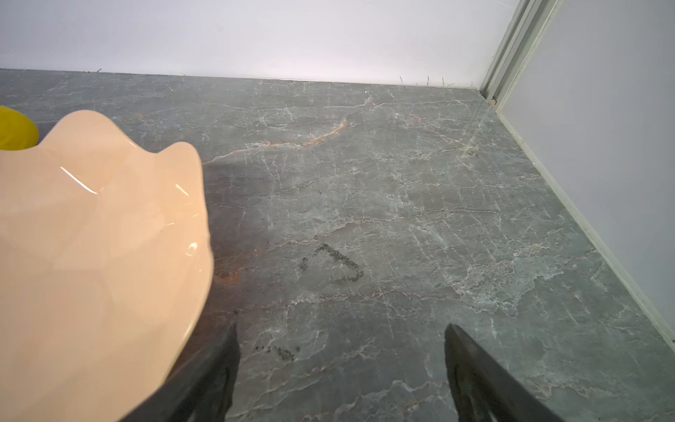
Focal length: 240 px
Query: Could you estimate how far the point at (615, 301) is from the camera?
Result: 17.9 centimeters, roughly.
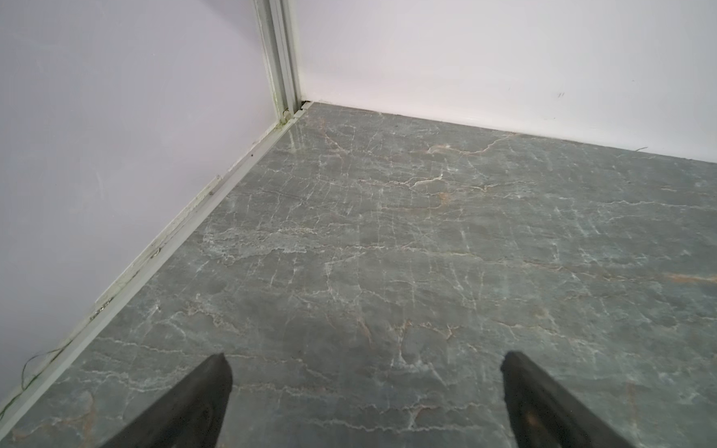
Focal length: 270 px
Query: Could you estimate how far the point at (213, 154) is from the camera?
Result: 35.1 centimeters, roughly.
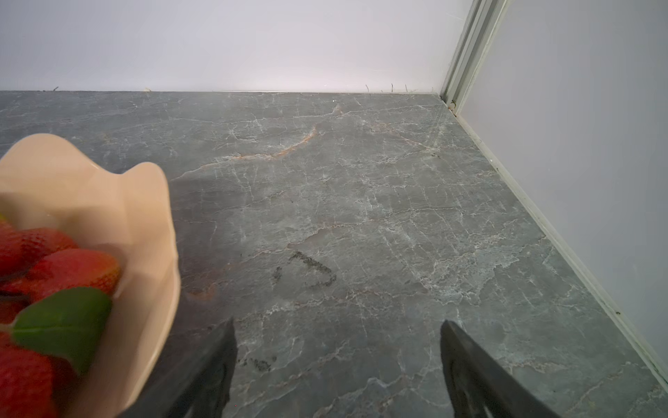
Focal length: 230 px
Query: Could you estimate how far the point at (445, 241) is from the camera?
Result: 21.6 centimeters, roughly.
